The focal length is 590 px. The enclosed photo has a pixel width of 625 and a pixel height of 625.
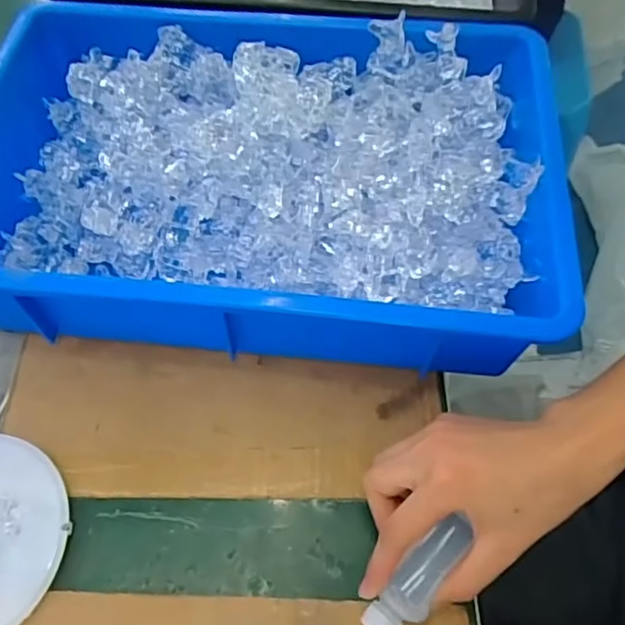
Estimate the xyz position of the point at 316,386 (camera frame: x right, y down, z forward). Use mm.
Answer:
(2, 53, 407)

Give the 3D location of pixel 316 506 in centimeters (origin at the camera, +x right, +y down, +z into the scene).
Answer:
(0.2, 12.4, 36.8)

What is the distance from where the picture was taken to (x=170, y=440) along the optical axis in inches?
15.18

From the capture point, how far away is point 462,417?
1.099 ft

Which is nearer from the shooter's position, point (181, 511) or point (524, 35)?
point (181, 511)

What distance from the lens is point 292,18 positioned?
46.9 centimetres

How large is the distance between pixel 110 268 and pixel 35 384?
0.098 metres

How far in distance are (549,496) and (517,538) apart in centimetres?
2.7

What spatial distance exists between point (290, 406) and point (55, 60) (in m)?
0.359

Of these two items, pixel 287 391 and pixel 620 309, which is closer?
pixel 287 391

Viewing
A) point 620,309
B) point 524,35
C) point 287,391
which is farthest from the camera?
point 620,309

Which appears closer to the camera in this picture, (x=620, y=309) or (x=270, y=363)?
(x=270, y=363)

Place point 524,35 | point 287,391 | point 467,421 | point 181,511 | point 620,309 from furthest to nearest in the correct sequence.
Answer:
1. point 620,309
2. point 524,35
3. point 287,391
4. point 181,511
5. point 467,421

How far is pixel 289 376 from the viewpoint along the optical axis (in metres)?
0.410

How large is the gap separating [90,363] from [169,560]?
14.9 cm

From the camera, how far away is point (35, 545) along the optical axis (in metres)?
0.346

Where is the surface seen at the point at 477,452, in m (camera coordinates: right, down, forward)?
(0.084, 0.073, 0.301)

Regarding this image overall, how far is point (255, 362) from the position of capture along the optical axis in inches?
16.27

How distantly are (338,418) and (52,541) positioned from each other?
0.639ft

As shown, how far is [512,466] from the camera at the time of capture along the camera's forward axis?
29.6 cm

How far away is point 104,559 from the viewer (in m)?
0.349

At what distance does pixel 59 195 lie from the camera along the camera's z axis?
0.441m

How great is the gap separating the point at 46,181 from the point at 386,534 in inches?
13.84
